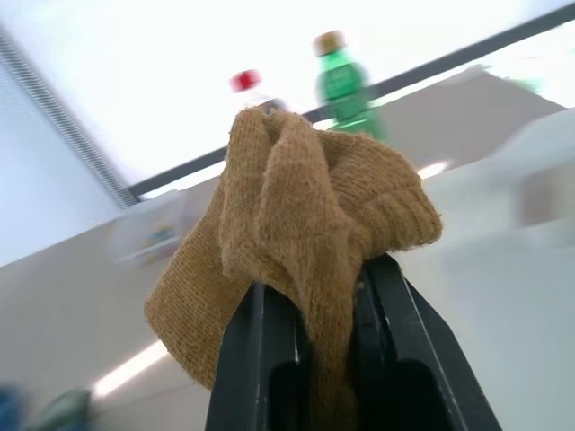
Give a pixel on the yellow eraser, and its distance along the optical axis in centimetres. No yellow eraser in view, so I can't say.
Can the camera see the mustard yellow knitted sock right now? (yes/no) yes
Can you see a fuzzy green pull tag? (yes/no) no
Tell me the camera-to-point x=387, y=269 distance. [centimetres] about 7.2 cm
